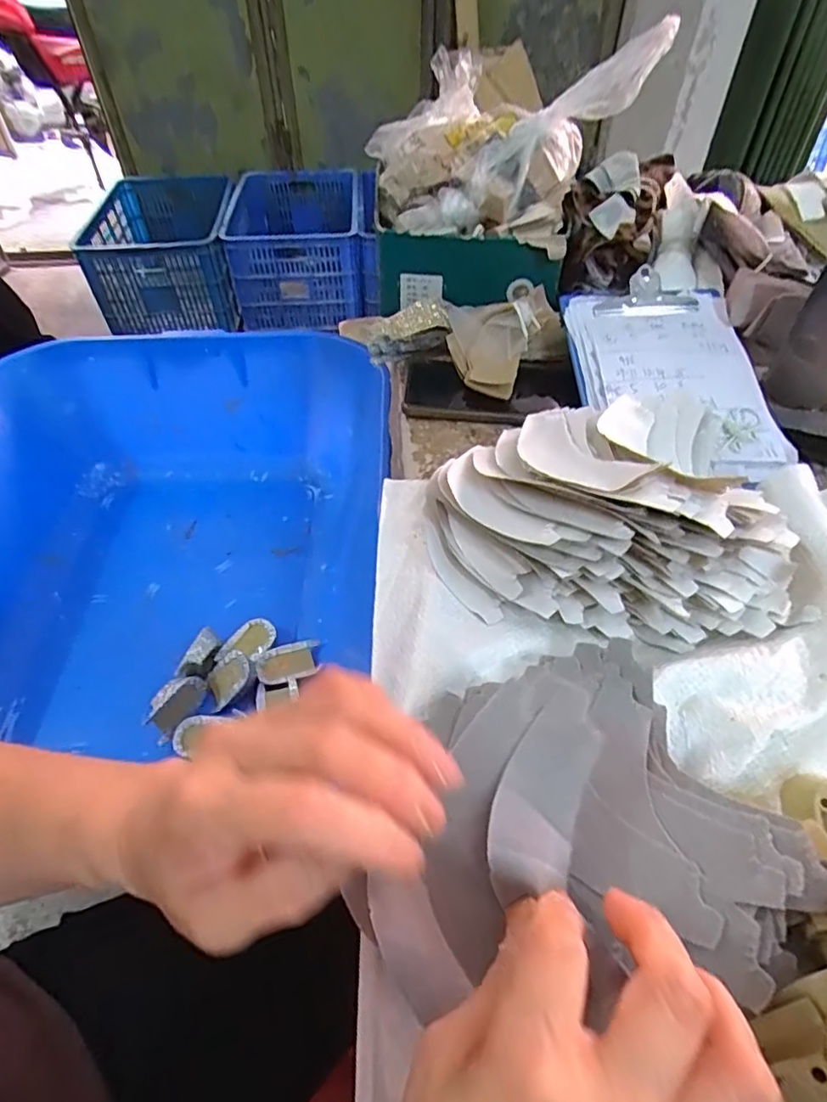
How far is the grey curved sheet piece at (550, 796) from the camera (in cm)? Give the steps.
Endpoints: (563, 685), (507, 907)
Real size ≈ 9.3 cm
Size in the image = √((563 - 507)² + (907 - 685)²) = 229 px
Focal length ≈ 570 px
Depth = focal length × real size / size in the image = 570 × 9.3 / 229 = 23.1 cm
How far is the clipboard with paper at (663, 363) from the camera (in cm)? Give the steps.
Endpoints: (560, 300), (795, 462)
Real size ≈ 24.1 cm
Size in the image = √((795 - 560)² + (462 - 300)²) = 285 px
Depth = focal length × real size / size in the image = 570 × 24.1 / 285 = 48.2 cm
